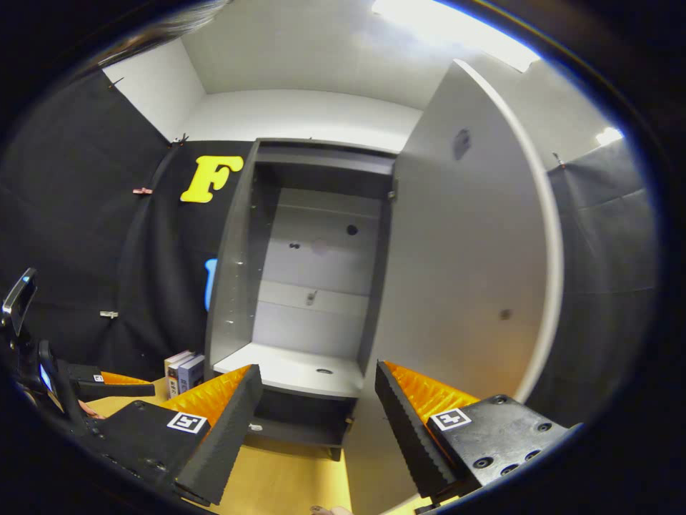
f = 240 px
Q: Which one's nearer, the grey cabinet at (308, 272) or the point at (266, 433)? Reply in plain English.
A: The point at (266, 433) is nearer the lens.
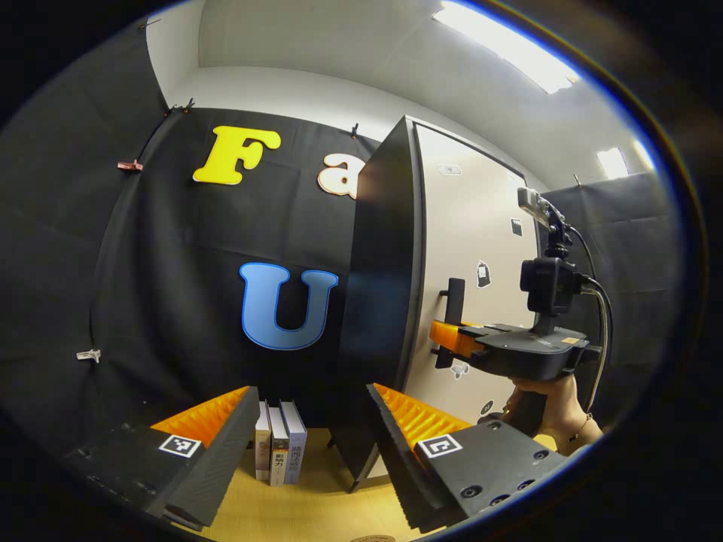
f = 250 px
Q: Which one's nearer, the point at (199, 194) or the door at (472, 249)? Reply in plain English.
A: The door at (472, 249) is nearer the lens.
